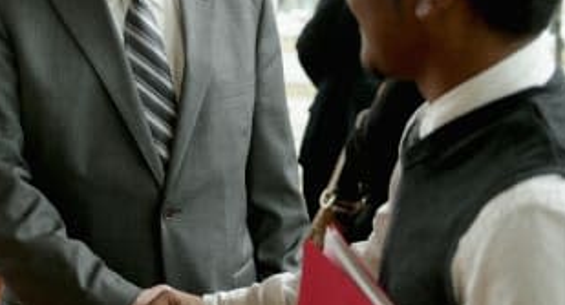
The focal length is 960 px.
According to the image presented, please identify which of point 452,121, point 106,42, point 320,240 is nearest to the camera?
point 452,121

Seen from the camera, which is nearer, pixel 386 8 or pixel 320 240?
pixel 386 8

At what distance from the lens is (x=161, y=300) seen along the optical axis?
136 cm

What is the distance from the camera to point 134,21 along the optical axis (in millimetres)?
1542

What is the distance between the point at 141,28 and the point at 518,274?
1.00 m

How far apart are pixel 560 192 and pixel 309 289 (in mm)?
297

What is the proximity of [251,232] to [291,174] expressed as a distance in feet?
0.40

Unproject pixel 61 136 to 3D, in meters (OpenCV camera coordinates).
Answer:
(-0.32, -0.02, 1.43)

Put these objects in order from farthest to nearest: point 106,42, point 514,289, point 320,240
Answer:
point 106,42
point 320,240
point 514,289

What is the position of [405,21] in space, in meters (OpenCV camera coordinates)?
(0.11, -0.12, 0.84)

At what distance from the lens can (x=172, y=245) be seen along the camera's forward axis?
4.83 ft

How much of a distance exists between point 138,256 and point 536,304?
0.91 meters

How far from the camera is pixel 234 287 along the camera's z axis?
1555 millimetres

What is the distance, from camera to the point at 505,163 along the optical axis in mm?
736

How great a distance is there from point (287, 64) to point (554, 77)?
5018mm

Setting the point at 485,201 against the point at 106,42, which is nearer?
the point at 485,201

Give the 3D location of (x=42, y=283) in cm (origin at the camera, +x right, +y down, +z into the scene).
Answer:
(-34, 18, 137)

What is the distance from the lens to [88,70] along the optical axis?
4.78 feet

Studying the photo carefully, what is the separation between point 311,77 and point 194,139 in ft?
5.54

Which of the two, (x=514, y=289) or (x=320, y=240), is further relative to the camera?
(x=320, y=240)

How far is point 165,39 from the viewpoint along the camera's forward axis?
5.19ft

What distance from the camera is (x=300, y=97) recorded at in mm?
5749

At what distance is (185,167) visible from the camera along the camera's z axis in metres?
1.48
